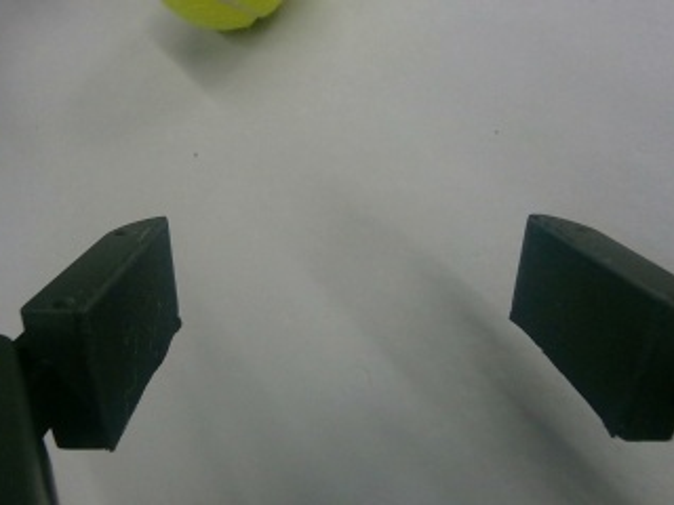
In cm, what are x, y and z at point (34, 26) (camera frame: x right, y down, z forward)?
(-16.9, -12.7, 24.5)

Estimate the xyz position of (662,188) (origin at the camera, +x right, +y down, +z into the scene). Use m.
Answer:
(0.091, -0.018, 0.132)

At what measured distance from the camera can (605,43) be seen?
15.3 cm

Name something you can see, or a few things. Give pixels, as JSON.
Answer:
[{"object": "ball", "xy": [220, 9]}]

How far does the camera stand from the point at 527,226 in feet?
0.320

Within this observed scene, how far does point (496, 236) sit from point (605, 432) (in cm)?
5.7

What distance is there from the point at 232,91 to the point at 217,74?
1.4 centimetres

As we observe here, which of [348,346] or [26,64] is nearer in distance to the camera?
[348,346]

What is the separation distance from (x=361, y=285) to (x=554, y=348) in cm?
6.4

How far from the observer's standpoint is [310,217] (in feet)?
0.515

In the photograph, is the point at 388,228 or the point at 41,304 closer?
the point at 41,304

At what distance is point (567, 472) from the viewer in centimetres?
11.3

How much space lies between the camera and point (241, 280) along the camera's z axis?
0.154 meters

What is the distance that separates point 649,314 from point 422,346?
2.71 inches

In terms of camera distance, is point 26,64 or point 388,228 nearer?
point 388,228

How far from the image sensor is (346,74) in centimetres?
17.6

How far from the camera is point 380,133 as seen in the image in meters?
0.162

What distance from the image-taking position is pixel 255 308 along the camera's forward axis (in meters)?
0.149
